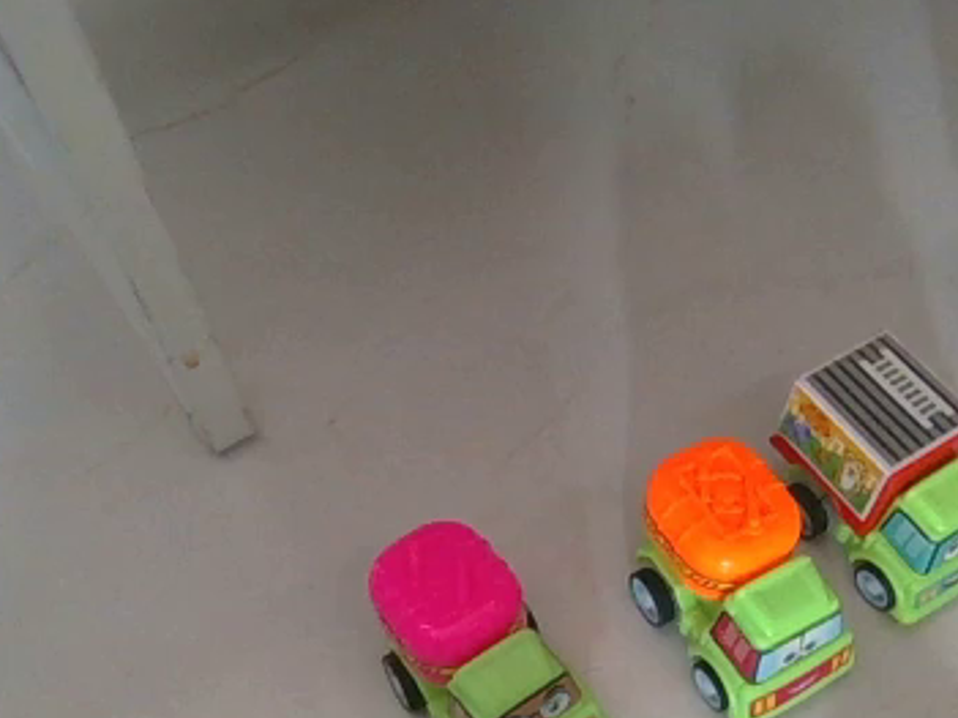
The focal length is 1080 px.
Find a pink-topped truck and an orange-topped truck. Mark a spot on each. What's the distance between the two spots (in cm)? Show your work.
Pink-topped truck: pixel (479, 656), depth: about 19.7 cm
Orange-topped truck: pixel (738, 574), depth: about 20.2 cm
Offset in the image plane: about 5.1 cm
Depth offset = 20.2 - 19.7 = 0.5 cm
Straight-line distance = sqrt(offset in the image plane^2 + depth offset^2) = sqrt(5.1^2 + 0.5^2) = 5.1 cm
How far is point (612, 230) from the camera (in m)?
0.297
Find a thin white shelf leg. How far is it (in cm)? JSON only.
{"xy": [83, 165], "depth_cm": 19.0}
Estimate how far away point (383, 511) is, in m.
0.250
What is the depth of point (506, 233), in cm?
29.8
